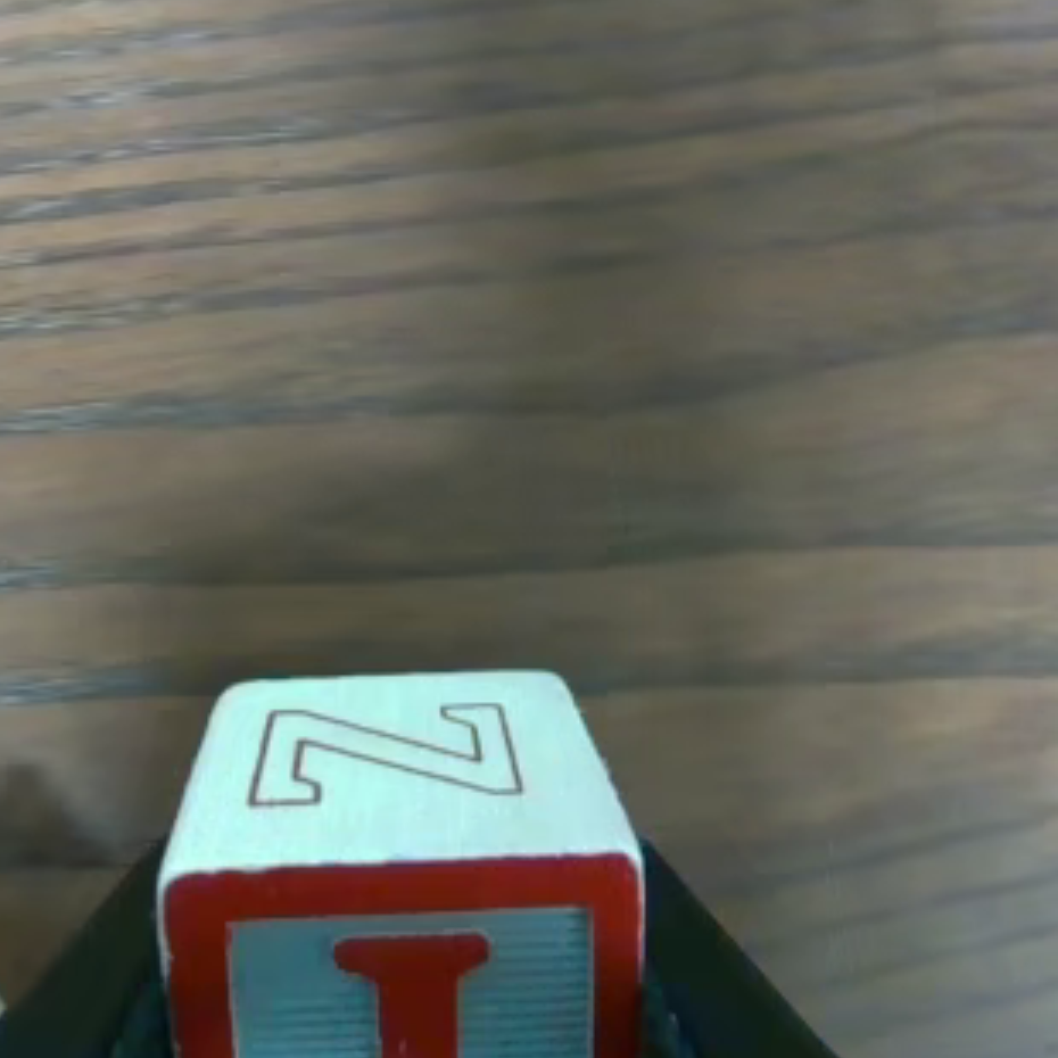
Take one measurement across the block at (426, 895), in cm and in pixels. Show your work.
True size ≈ 3.0 cm
Edges: (158, 895), (639, 895)
Size in the image = 639 - 158 = 481 px
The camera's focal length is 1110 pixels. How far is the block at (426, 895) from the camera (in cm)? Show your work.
Depth = focal length * true size / size in the image = 1110 * 3.0 / 481 = 6.9 cm
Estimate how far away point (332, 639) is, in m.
0.120
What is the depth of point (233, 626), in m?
0.120
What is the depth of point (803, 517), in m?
0.126
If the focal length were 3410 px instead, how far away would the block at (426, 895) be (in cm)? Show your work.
Depth = focal length * true size / size in the image = 3410 * 3.0 / 481 = 21.3 cm
